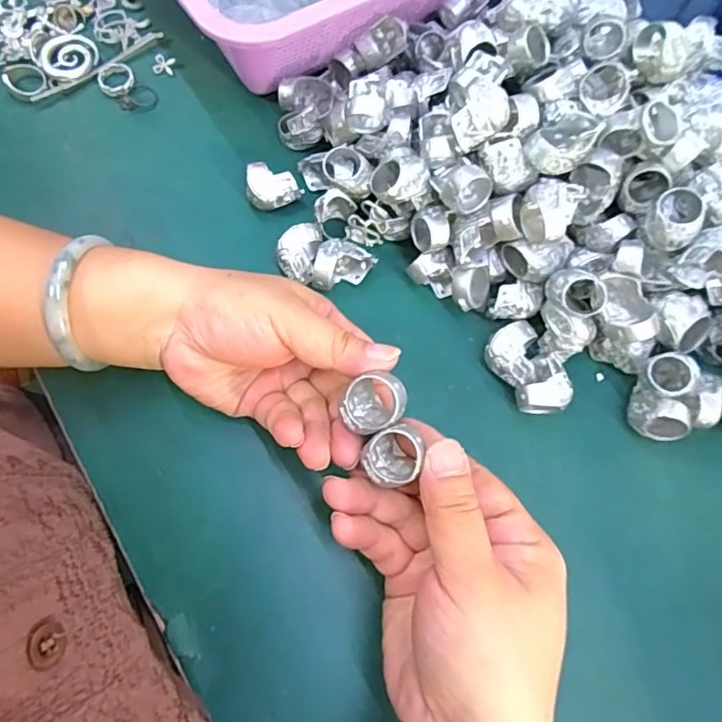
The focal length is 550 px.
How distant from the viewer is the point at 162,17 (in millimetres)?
364

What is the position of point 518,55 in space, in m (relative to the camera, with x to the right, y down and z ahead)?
(0.084, -0.168, 0.300)

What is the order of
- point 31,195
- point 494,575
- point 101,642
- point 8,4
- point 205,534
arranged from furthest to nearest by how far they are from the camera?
point 8,4, point 31,195, point 205,534, point 494,575, point 101,642

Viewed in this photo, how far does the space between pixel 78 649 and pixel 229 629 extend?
0.10 m

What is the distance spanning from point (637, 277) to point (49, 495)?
296 millimetres

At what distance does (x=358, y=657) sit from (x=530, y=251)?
0.22m

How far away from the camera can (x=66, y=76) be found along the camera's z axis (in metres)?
0.34

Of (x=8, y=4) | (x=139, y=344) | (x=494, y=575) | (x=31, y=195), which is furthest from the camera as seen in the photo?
(x=8, y=4)

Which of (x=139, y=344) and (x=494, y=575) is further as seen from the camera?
(x=139, y=344)

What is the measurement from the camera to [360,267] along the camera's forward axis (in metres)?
0.33

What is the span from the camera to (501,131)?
28.9 centimetres

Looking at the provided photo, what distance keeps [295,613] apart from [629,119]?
0.29 meters

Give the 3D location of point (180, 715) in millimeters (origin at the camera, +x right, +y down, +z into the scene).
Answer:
(-65, 123, 201)

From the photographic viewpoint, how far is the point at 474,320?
1.098ft

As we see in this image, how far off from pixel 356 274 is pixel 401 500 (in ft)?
0.45

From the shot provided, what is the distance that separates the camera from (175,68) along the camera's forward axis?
14.03 inches

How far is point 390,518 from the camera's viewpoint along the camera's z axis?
25.3cm

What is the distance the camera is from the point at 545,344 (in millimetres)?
323

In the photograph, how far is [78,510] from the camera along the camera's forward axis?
0.22m

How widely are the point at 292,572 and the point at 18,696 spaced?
0.14 metres

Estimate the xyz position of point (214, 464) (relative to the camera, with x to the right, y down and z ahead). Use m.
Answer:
(-0.079, 0.053, 0.289)

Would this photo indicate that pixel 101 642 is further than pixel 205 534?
No

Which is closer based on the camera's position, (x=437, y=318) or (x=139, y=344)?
(x=139, y=344)
